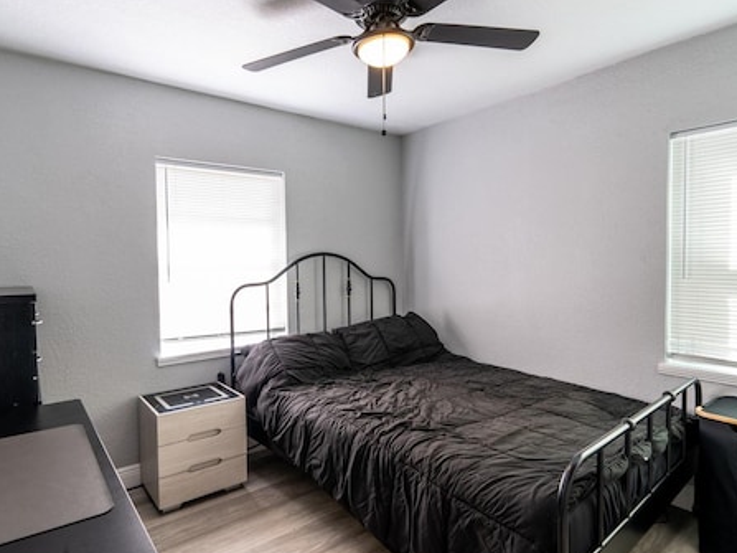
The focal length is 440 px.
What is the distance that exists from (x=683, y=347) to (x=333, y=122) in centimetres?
271

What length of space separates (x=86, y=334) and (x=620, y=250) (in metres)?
3.07

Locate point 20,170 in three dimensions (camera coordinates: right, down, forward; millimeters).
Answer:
(-1800, -545, 2147)

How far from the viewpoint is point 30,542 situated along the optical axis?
844 mm

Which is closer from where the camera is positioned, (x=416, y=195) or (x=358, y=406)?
(x=358, y=406)

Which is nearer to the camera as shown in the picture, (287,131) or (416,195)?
(287,131)

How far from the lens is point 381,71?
2.09 metres

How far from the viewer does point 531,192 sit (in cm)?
306

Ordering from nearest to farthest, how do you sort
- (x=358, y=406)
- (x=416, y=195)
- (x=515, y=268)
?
(x=358, y=406), (x=515, y=268), (x=416, y=195)

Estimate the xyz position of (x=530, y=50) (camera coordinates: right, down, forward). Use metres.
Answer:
(0.83, -1.18, 2.38)

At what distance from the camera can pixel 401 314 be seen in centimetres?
389

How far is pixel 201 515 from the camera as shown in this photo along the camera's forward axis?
231cm

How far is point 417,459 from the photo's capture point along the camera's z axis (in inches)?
70.9

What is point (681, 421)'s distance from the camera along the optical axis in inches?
85.5

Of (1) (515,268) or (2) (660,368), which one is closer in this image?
(2) (660,368)

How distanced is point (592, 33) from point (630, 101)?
0.55 m

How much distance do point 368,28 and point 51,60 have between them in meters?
1.78

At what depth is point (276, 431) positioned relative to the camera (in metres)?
2.48

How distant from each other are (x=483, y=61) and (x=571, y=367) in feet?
6.28

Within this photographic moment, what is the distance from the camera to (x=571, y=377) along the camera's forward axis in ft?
9.50

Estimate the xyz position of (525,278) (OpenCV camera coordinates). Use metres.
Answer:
(1.06, 0.01, 3.12)

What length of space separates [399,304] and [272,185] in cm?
155

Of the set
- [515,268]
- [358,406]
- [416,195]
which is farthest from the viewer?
[416,195]
